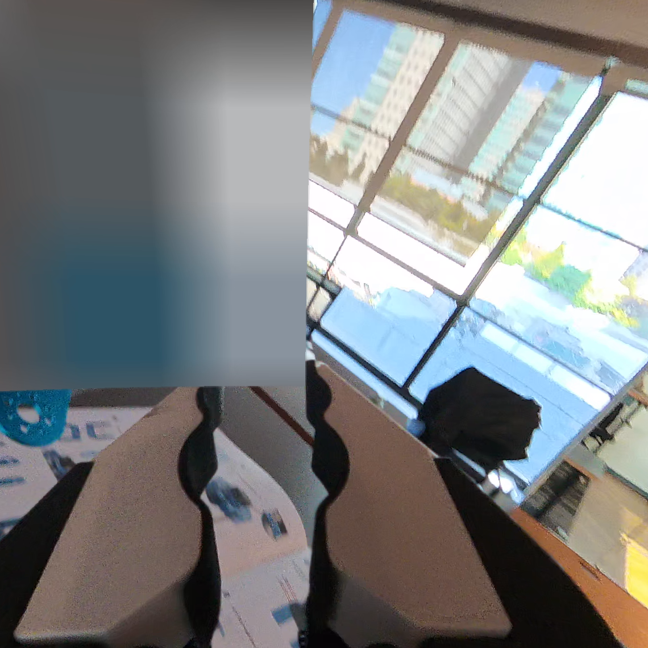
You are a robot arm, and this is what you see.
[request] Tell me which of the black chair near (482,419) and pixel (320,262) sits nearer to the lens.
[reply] the black chair near (482,419)
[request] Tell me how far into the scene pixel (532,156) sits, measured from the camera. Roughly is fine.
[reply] about 358 cm
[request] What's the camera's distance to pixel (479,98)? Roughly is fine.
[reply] about 381 cm
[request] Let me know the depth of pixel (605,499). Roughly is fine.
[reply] about 352 cm
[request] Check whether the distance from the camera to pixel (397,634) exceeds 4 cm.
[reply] yes
